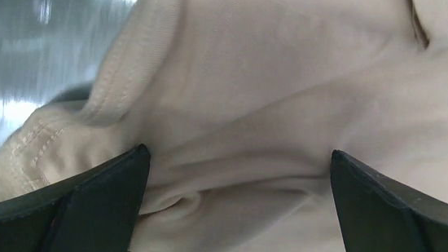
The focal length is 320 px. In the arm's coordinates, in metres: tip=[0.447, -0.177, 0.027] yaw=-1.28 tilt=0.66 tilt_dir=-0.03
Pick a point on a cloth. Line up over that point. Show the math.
Cloth: at (266, 54)
Going straight down, the gripper lands at: (235, 151)
Offset right in the picture ≈ 0.014 m
Offset up in the picture ≈ 0.046 m
Picture right, in the arm's axes = (cos(yaw), sin(yaw)) = (cos(-1.28), sin(-1.28)) = (0.287, -0.958)
Picture up, in the arm's axes = (-sin(yaw), cos(yaw)) = (0.958, 0.287)
Move = offset right · picture right + offset up · picture up = 0.014 · (0.287, -0.958) + 0.046 · (0.958, 0.287) = (0.048, 0.000) m
Goal = tip + move = (0.447, -0.177) + (0.048, 0.000) = (0.495, -0.177) m
Distance to move = √(0.048² + 0.000²) = 0.048 m
Lined up to begin with (within 0.02 m)? 0.048 ≥ 0.02, so no
